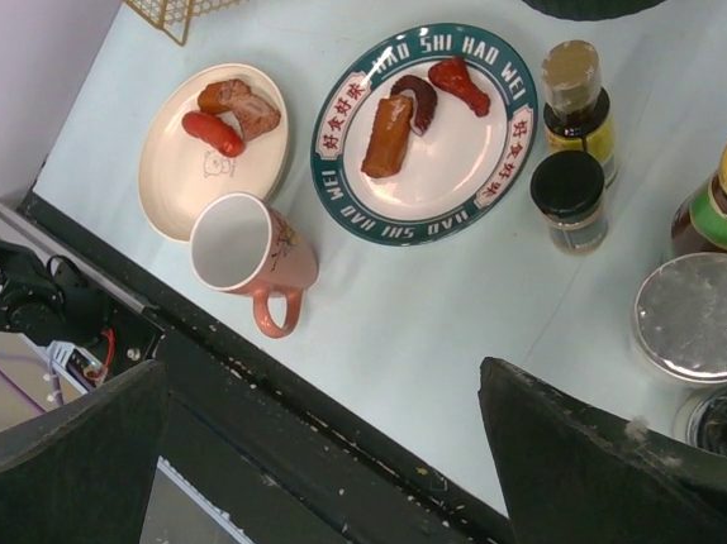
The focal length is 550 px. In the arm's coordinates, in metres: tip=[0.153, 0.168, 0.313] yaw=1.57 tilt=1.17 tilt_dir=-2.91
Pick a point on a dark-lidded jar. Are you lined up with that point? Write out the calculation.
Dark-lidded jar: pixel (568, 176)
Spot straight below the gripper: (517, 408)
Gap right in the image ≈ 0.056 m
Gap up in the image ≈ 0.130 m
Image right, in the arm's axes = (cos(yaw), sin(yaw)) = (cos(1.57), sin(1.57)) = (0.001, 1.000)
Image up, in the arm's axes = (-sin(yaw), cos(yaw)) = (-1.000, 0.001)
Move = gap right × image right + gap up × image up = 0.056 × (0.001, 1.000) + 0.130 × (-1.000, 0.001) = (-0.130, 0.056) m
New position = tip + move = (0.153, 0.168) + (-0.130, 0.056) = (0.023, 0.224) m
Distance to move = √((-0.130)² + 0.056²) = 0.142 m
Lined up (within 0.02 m)? 0.142 ≥ 0.02, so no
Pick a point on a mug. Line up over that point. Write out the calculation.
Mug: pixel (247, 233)
Spot straight below the gripper: (517, 408)
Gap right in the image ≈ -0.197 m
Gap up in the image ≈ 0.148 m
Image right, in the arm's axes = (cos(yaw), sin(yaw)) = (cos(1.57), sin(1.57)) = (0.001, 1.000)
Image up, in the arm's axes = (-sin(yaw), cos(yaw)) = (-1.000, 0.001)
Move = gap right × image right + gap up × image up = -0.197 × (0.001, 1.000) + 0.148 × (-1.000, 0.001) = (-0.148, -0.197) m
New position = tip + move = (0.153, 0.168) + (-0.148, -0.197) = (0.005, -0.029) m
Distance to move = √((-0.148)² + (-0.197)²) = 0.246 m
Already lined up (within 0.02 m)? 0.246 ≥ 0.02, so no
